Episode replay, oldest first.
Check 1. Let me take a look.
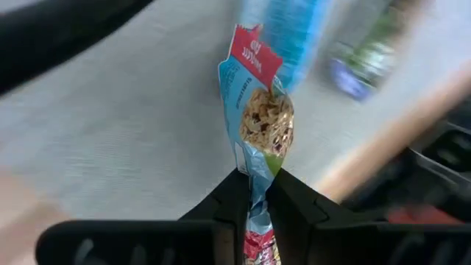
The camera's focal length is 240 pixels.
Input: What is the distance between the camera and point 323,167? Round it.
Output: 7 inches.
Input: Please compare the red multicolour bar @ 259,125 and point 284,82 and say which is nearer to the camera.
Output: Should be the red multicolour bar @ 259,125.
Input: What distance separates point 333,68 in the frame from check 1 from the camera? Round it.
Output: 5 inches.
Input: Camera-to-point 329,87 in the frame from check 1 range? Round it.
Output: Roughly 6 inches.
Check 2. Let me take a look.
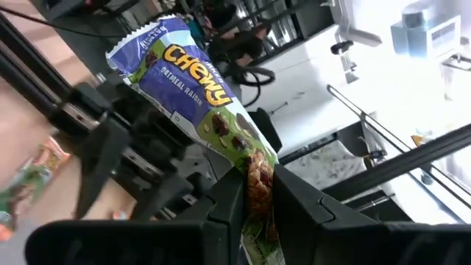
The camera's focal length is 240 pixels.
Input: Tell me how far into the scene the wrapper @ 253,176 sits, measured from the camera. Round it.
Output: The wrapper @ 253,176 sits about 4 inches away.
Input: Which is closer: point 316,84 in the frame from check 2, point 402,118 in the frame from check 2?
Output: Point 402,118 in the frame from check 2 is closest.
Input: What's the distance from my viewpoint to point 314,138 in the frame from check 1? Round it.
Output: It's about 6 inches away.
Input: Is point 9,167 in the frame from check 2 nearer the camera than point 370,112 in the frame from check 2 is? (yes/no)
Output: yes
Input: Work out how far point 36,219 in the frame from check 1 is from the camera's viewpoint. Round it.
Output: It's 4 inches away.
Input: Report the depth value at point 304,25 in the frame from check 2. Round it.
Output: Maybe 161 inches.
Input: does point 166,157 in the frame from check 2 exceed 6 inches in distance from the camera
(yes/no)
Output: yes
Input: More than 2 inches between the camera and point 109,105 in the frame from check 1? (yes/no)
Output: yes
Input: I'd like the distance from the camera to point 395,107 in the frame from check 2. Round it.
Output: About 139 inches.
